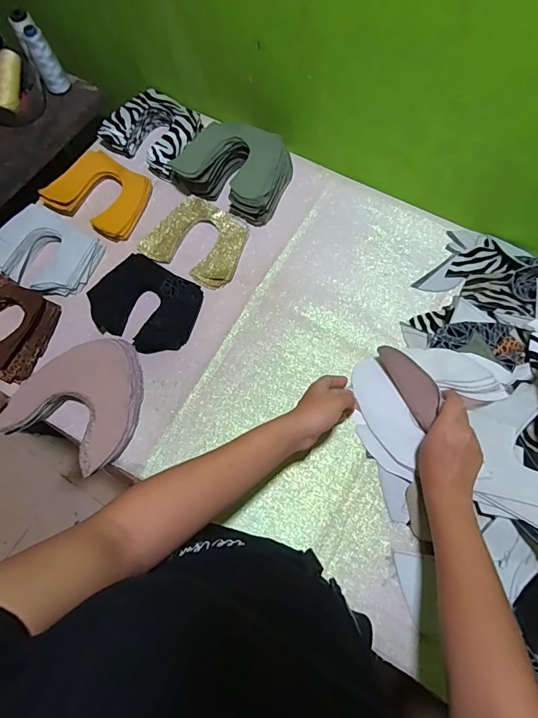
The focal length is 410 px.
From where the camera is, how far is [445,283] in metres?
0.65

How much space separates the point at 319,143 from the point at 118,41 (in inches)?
18.21

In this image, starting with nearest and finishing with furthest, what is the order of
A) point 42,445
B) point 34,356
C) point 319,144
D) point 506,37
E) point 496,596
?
1. point 496,596
2. point 506,37
3. point 34,356
4. point 319,144
5. point 42,445

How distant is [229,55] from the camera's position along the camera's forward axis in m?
0.64

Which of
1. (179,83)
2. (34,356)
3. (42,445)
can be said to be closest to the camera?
(34,356)

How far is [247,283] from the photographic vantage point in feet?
2.18

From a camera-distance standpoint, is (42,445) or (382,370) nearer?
(382,370)

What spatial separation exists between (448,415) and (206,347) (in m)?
0.35

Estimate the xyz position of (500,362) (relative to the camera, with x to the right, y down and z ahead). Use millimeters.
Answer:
(320, 4, 572)

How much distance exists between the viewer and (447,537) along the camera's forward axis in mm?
426

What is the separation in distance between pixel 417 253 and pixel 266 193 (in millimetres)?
264

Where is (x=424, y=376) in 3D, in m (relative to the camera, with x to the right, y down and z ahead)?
(0.203, 0.022, 0.542)

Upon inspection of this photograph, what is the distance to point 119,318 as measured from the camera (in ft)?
2.09

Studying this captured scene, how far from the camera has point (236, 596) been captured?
355mm

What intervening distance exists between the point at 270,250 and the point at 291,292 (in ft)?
0.28

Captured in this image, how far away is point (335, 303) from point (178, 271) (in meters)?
0.26

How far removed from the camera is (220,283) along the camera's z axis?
0.66 metres

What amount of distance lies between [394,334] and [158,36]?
680 millimetres

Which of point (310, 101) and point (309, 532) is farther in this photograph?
point (310, 101)

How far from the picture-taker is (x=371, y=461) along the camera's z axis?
0.56 meters

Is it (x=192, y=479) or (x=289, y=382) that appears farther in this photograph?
(x=289, y=382)

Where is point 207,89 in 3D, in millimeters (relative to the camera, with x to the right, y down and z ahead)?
(-114, -500, 744)

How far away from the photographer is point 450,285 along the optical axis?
64.3 centimetres
